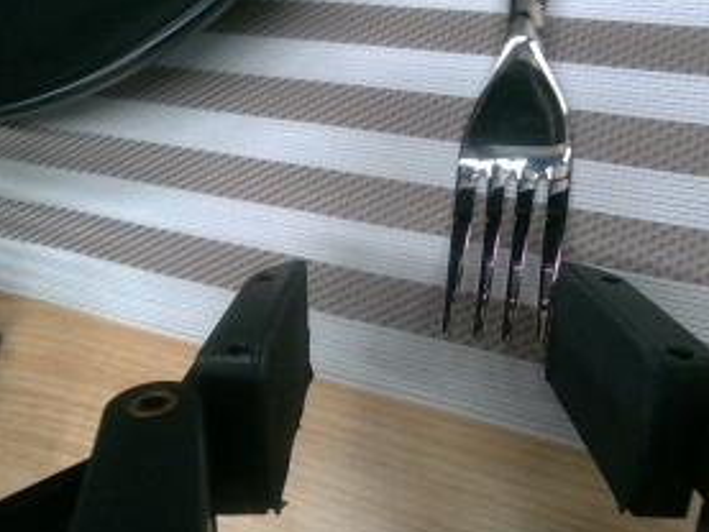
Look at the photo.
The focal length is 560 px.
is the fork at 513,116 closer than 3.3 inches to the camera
nope
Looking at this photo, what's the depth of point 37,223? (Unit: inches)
roughly 6.3 inches
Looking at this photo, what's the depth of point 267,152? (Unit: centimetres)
roughly 14.3 centimetres
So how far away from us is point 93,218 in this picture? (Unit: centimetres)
roughly 15.4 centimetres
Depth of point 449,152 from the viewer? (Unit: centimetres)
roughly 12.9 centimetres
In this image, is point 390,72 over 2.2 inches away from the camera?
yep
